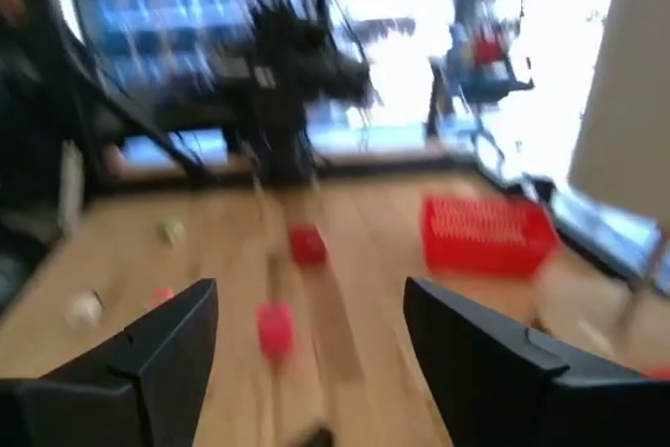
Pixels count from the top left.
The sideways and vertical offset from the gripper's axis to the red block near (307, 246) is 2.2 centimeters right and 15.6 centimeters down.
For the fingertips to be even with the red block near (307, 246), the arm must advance 38.7 centimeters.
